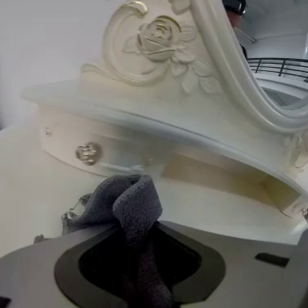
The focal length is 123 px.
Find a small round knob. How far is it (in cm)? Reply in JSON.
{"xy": [88, 152], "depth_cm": 12.1}
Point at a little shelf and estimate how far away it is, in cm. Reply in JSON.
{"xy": [145, 114], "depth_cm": 10.2}
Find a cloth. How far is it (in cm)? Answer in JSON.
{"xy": [132, 202], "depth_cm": 8.8}
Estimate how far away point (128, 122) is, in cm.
9.5
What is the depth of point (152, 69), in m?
0.166
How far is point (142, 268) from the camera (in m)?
0.086
